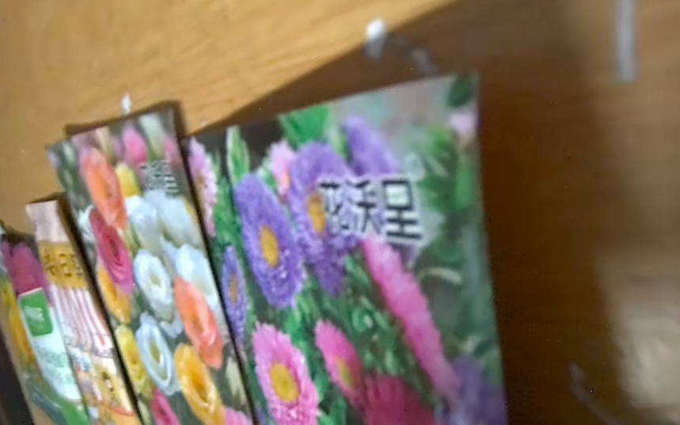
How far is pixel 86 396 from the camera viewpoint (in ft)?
1.102

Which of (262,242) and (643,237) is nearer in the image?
(643,237)

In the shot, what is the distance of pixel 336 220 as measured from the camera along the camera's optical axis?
0.092 metres

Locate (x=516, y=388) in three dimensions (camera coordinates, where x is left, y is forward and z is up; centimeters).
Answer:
(-3.0, 8.4, -2.8)

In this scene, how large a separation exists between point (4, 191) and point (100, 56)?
24.7cm

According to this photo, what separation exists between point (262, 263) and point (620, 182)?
81 millimetres

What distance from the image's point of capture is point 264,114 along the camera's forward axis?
0.399ft

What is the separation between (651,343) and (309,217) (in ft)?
0.196

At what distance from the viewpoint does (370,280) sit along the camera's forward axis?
88 mm

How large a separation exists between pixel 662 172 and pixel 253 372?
11.9 centimetres

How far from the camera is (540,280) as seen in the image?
0.076m

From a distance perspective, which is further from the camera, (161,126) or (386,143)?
(161,126)

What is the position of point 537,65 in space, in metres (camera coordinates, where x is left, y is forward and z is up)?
(-0.027, 0.069, 0.018)

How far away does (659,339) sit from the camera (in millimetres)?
64

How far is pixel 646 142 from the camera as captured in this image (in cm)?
6.1

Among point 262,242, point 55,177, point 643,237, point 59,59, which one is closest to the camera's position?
point 643,237

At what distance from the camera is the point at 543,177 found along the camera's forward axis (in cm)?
7.2

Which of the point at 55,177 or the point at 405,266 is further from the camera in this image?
the point at 55,177

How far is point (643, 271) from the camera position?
64 mm

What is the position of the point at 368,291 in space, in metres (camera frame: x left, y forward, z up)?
(-0.005, 0.089, -0.013)

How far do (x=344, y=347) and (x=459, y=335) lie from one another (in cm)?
3.3

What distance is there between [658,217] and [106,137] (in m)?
0.180

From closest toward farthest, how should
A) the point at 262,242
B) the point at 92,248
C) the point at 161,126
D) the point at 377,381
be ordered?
the point at 377,381
the point at 262,242
the point at 161,126
the point at 92,248
